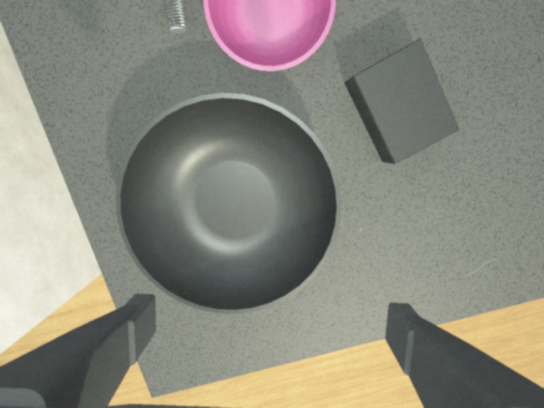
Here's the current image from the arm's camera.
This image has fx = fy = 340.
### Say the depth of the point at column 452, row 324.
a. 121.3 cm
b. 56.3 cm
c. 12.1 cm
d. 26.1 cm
a

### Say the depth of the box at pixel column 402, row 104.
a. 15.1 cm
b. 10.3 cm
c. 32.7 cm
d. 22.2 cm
d

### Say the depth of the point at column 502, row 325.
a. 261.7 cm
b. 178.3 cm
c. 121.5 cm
c

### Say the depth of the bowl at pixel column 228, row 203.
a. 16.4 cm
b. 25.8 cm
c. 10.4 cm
b

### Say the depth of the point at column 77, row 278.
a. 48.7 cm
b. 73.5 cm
b

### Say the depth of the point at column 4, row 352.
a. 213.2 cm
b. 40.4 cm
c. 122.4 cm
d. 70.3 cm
c

